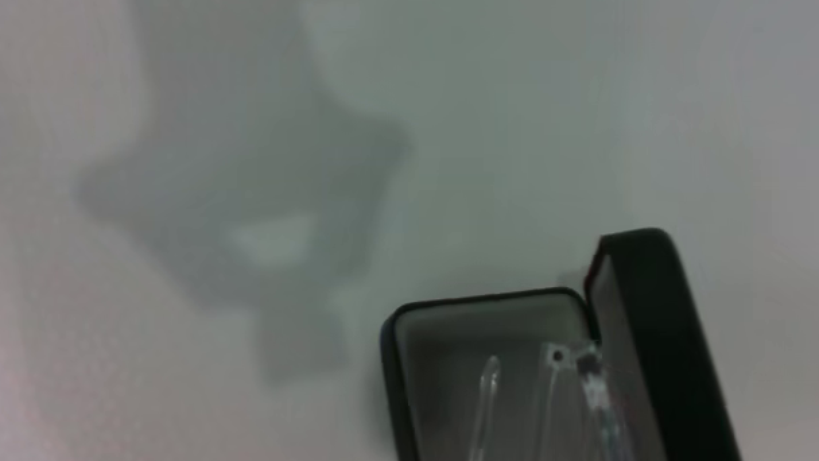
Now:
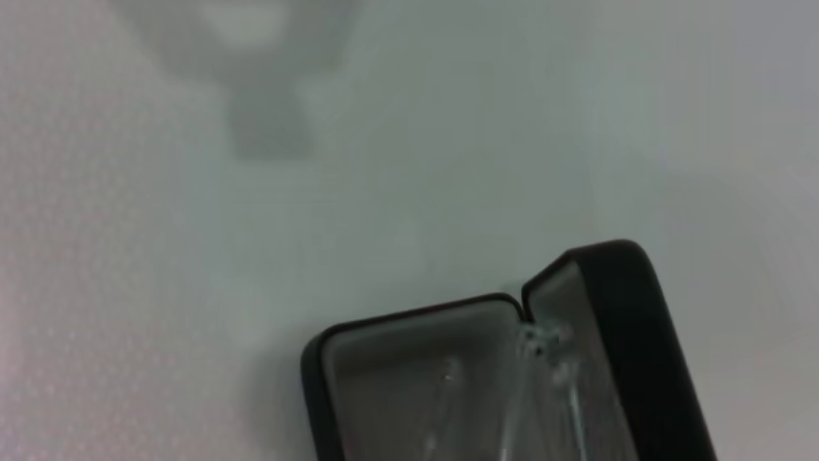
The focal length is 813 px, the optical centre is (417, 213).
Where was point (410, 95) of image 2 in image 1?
[403, 122]
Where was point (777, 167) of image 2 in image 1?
[787, 145]
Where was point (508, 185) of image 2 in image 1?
[506, 195]
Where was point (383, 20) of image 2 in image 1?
[372, 56]
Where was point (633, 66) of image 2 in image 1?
[626, 65]
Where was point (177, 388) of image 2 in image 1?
[205, 416]
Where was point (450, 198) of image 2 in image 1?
[450, 215]
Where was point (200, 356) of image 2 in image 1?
[223, 385]
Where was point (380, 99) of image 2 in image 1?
[374, 130]
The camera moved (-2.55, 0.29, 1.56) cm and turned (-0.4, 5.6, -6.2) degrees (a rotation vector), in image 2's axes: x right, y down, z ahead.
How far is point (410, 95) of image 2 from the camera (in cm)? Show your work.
Match in image 1: (403, 122)
Lens distortion: small
Corrected for the turn = (403, 122) rotated by (0.4, -5.6, 6.2) degrees = (334, 110)
Disparity in x = 334 - 410 = -76 px
Pixels from centre = 334 - 417 = -83 px
Depth = (focal length · move right - pixels from centre · move ahead) / disparity = (813 · (-2.55) - (-83) · 1.56) / (-76) = (-2073.15 - (-129.48)) / (-76) = -1943.67 / (-76) = 25.6 cm
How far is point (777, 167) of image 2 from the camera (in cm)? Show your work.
Match in image 1: (787, 145)
Lens distortion: small
Corrected for the turn = (787, 145) rotated by (0.4, -5.6, 6.2) degrees = (700, 177)
Disparity in x = 700 - 777 = -77 px
Pixels from centre = 700 - 417 = 283 px
Depth = (focal length · move right - pixels from centre · move ahead) / disparity = (813 · (-2.55) - 283 · 1.56) / (-77) = (-2073.15 - 441.48) / (-77) = -2514.63 / (-77) = 32.7 cm
